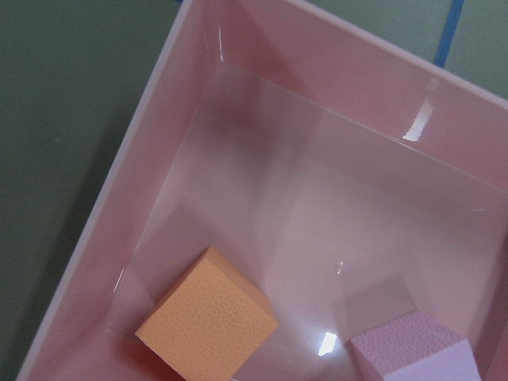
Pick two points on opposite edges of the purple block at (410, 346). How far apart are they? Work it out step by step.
Physical size ≈ 7.7 cm
Endpoints: (353, 346), (469, 346)
Apparent size = 469 − 353 = 116 px
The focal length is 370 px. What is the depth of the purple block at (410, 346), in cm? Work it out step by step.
Depth = focal length × physical size ÷ apparent size = 370 × 7.7 ÷ 116 = 24.6 cm
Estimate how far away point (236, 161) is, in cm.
28.6
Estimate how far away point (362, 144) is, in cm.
29.4
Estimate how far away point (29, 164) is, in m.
0.276
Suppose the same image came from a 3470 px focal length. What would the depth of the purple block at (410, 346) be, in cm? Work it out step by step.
Depth = focal length × physical size ÷ apparent size = 3470 × 7.7 ÷ 116 = 230.3 cm
